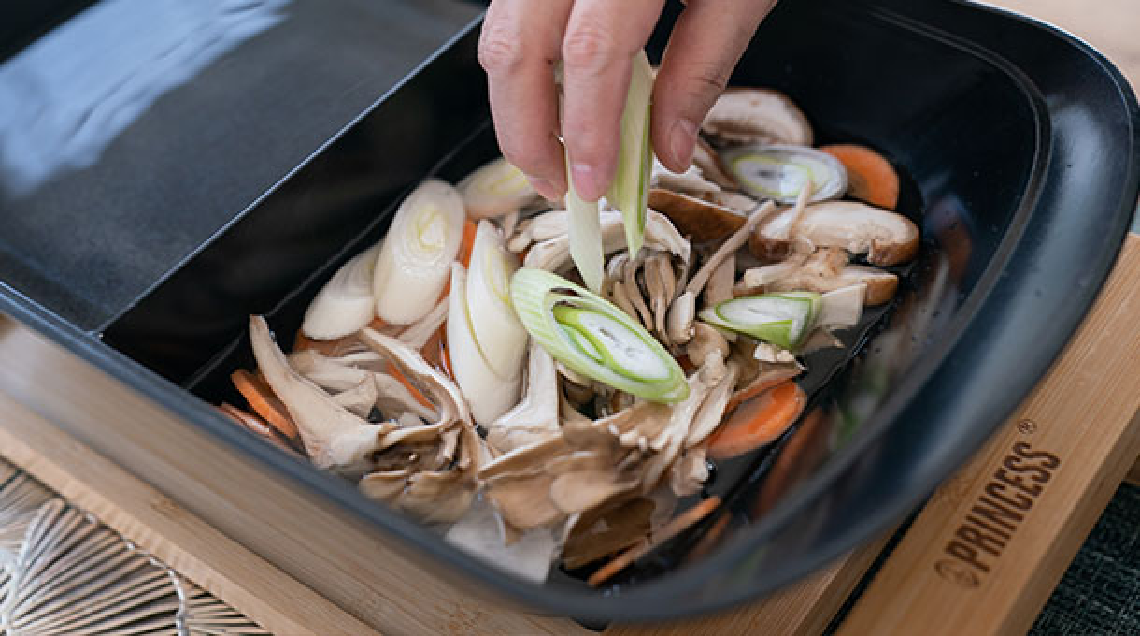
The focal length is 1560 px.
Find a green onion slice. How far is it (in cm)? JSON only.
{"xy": [634, 156], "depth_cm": 40.9}
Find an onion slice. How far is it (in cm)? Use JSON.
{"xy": [595, 337], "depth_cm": 42.2}
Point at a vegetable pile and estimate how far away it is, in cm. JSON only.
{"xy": [585, 337], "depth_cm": 42.2}
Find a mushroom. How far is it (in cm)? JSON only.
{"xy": [840, 232], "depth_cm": 46.1}
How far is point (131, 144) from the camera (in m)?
0.508
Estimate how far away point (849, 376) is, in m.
0.435
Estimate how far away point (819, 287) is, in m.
0.448
